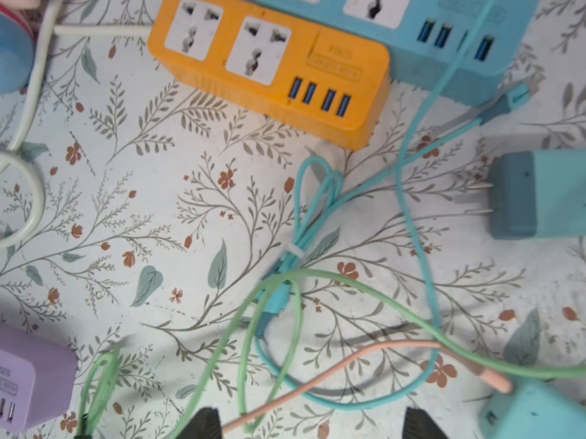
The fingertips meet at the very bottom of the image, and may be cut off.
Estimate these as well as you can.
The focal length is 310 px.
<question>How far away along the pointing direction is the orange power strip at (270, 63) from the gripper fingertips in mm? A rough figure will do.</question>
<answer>155</answer>
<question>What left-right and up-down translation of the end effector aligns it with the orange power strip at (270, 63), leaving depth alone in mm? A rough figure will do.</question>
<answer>left by 27, up by 98</answer>
